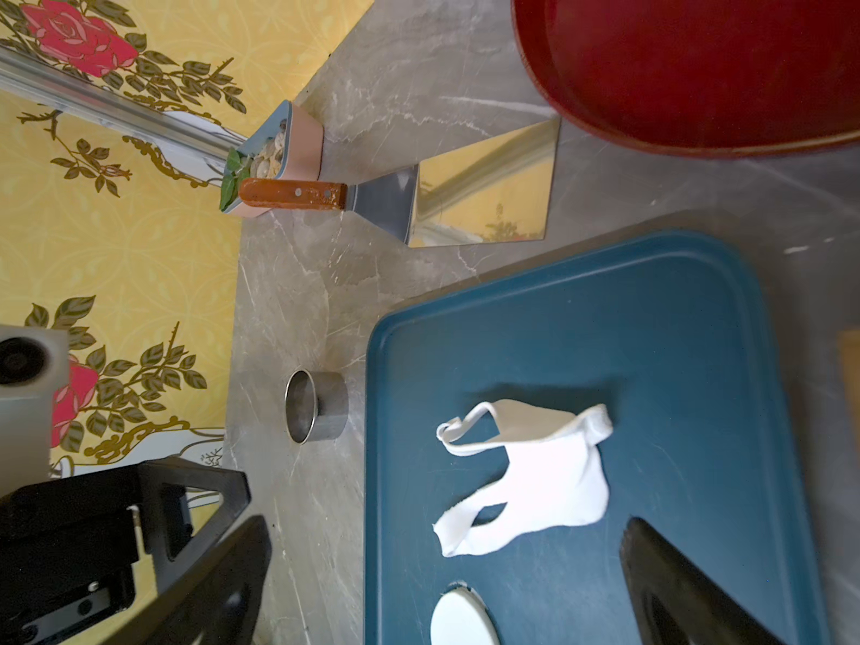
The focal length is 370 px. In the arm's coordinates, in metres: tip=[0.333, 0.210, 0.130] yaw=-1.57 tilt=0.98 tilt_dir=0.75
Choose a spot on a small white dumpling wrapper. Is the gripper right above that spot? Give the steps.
Small white dumpling wrapper: pixel (461, 625)
Going straight down, the gripper lands at: (618, 476)
Error right in the image ≈ -0.101 m
Error up in the image ≈ -0.095 m
Image right, in the arm's axes = (cos(yaw), sin(yaw)) = (cos(-1.57), sin(-1.57)) = (0.001, -1.000)
Image up, in the arm's axes = (-sin(yaw), cos(yaw)) = (1.000, 0.001)
Move = error right × image right + error up × image up = -0.101 × (0.001, -1.000) + (-0.095) × (1.000, 0.001) = (-0.095, 0.101) m
Goal = tip + move = (0.333, 0.210) + (-0.095, 0.101) = (0.238, 0.311) m
Length of the move = √((-0.095)² + 0.101²) = 0.139 m
Lined up (within 0.02 m)? 0.139 ≥ 0.02, so no
